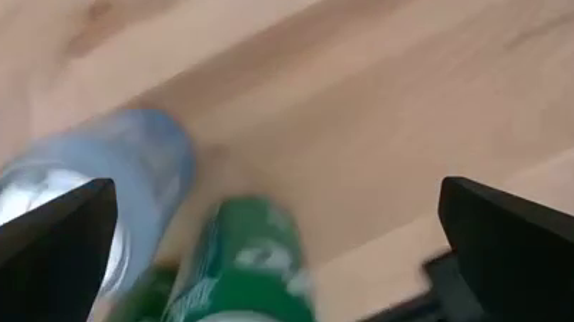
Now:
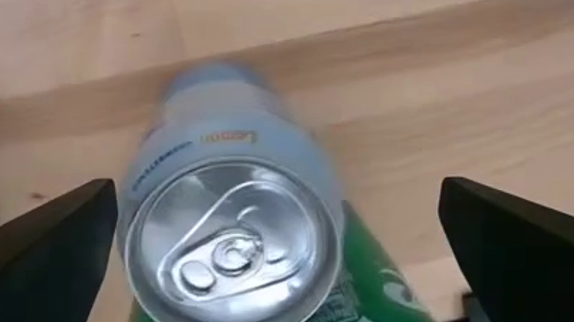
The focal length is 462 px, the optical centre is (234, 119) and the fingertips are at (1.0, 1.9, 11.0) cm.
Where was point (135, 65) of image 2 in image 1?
[61, 127]
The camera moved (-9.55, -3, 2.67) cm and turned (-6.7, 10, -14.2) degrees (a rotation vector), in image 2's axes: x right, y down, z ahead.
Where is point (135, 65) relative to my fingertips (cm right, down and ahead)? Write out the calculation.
Same point in image 1: (61, 127)
Lens distortion: small
Corrected for the turn = (61, 127) rotated by (6.7, -10, 14.2) degrees = (-29, 14)
Disparity in x = -29 − 135 = -164 px
Pixels from centre = -29 − 234 = -263 px
Depth = (focal length × move right − pixels from centre × move ahead) / disparity = (462 × (-9.55) − (-263) × 2.67) / (-164) = (-4412.1 − (-702.21)) / (-164) = -3709.89 / (-164) = 22.6 cm
Right of the camera = (x − centre x) × depth / focal length = (135 − 234) × 22.6 / 462 = -4.8 cm
Down from the camera = (y − centre y) × depth / focal length = (65 − 119) × 22.6 / 462 = -2.6 cm
From the fingertips = (right, down, depth) − fingertips = (-4.8, -2.6, 22.6) − (1.0, 1.9, 11.0) = (-5.8, -4.5, 11.6) cm
Is that point where the fingertips would close? no
